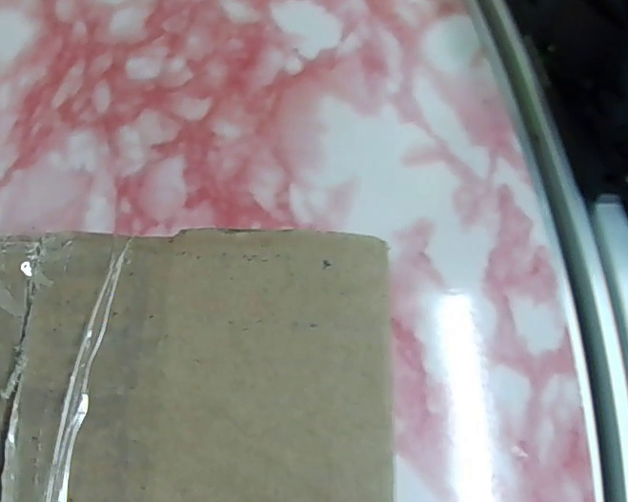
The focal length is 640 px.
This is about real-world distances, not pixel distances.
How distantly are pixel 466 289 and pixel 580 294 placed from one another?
0.07 meters

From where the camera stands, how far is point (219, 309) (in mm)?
96

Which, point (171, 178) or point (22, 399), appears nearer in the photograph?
point (22, 399)

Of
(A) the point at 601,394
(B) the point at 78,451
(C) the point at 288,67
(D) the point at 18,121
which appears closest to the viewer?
(B) the point at 78,451

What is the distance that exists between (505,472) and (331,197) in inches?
6.07

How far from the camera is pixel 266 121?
331 mm

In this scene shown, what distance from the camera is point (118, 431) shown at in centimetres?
8.7

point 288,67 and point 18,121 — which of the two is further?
point 288,67

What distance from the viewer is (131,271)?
0.10 metres

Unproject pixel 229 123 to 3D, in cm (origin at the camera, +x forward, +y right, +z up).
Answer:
(32.8, -4.3, 6.6)

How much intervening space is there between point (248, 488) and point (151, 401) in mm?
19

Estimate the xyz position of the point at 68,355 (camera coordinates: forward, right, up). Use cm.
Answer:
(9.0, -3.6, -1.5)

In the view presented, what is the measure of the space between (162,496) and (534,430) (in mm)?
233

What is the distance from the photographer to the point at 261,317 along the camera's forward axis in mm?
97

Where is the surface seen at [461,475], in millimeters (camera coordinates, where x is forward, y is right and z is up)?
(263, 67, -96)

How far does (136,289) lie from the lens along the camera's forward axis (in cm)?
9.5

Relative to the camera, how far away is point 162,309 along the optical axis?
0.10m

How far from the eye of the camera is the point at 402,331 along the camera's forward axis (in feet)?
0.95

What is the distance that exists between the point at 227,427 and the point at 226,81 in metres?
0.28

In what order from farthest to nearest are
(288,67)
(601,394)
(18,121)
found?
(288,67) > (18,121) > (601,394)

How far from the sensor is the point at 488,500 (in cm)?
25.9

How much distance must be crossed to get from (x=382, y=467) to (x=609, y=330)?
10.17 inches
